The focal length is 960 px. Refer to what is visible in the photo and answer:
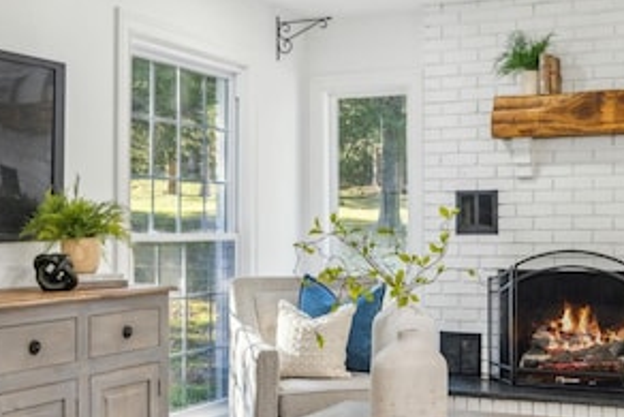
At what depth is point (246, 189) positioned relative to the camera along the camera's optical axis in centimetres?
540

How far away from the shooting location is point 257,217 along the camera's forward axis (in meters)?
5.46

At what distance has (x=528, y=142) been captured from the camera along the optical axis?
17.1 feet

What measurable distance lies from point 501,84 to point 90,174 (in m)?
2.33

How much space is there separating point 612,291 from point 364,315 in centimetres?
133

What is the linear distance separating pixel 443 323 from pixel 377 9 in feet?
6.15

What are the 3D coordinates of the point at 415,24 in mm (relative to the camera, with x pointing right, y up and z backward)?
(612, 1078, -5652)

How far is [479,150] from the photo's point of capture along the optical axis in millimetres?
5371

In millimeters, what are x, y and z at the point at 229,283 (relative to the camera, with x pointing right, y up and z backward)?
(-418, -386, -5014)

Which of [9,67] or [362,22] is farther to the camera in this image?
[362,22]

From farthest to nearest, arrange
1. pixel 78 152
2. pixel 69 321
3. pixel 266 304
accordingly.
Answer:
pixel 266 304 → pixel 78 152 → pixel 69 321

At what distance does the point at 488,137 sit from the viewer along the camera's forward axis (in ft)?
17.5

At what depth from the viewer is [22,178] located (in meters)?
3.85

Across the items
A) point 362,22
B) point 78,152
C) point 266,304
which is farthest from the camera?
point 362,22

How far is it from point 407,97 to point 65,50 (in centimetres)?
226

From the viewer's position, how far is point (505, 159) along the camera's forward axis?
17.4 feet

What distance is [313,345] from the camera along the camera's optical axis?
4.64 m

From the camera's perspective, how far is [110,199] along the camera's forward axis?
4.35 m

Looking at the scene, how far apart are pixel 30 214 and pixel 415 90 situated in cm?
257

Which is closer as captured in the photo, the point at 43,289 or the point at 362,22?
the point at 43,289

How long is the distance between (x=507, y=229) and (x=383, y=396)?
274 cm

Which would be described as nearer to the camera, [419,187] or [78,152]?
[78,152]

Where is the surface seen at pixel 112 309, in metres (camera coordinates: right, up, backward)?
(-0.74, -0.37, -3.66)
